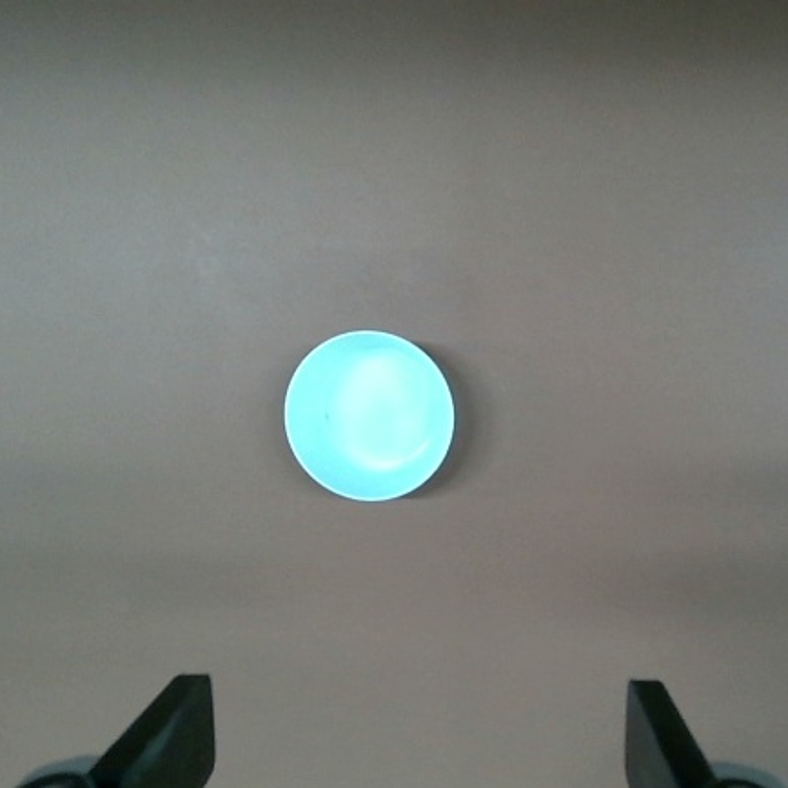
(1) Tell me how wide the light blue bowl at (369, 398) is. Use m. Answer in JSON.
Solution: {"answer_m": 0.121}
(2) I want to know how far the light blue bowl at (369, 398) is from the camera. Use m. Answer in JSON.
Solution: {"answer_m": 0.531}
